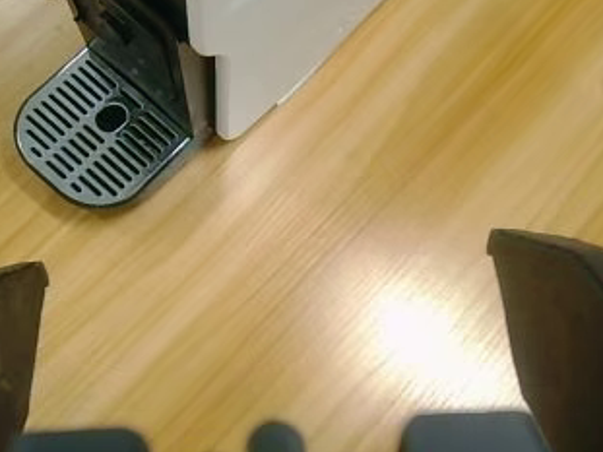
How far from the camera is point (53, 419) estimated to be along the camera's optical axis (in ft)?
0.99

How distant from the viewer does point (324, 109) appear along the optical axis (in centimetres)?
38.8

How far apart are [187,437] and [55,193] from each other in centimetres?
16.6

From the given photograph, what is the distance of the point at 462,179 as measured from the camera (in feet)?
1.27

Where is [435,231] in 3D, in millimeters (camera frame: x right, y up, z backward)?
(84, -4, -373)

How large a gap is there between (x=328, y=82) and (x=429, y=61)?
71mm

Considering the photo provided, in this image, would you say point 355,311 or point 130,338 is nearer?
point 130,338

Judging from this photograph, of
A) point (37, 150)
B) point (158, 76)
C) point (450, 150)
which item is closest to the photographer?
point (158, 76)

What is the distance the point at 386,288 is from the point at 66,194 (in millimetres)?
196

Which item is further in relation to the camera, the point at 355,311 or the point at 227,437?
the point at 355,311

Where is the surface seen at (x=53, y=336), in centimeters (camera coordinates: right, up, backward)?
(-14.2, -6.3, -31.6)

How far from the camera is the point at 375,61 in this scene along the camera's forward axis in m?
0.41

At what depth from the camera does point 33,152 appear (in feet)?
1.07

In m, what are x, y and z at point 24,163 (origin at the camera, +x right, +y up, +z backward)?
(-0.157, 0.035, -0.323)

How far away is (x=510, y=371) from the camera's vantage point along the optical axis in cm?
35.1

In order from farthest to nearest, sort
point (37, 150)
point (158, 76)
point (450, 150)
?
point (450, 150)
point (37, 150)
point (158, 76)

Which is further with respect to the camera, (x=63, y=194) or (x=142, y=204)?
(x=142, y=204)

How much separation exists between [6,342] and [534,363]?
99 mm

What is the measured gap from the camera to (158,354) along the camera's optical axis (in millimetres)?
322

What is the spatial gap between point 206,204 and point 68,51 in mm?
133

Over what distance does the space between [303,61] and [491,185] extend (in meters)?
0.14

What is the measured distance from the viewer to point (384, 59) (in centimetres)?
40.6

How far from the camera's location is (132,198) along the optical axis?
32.4 centimetres
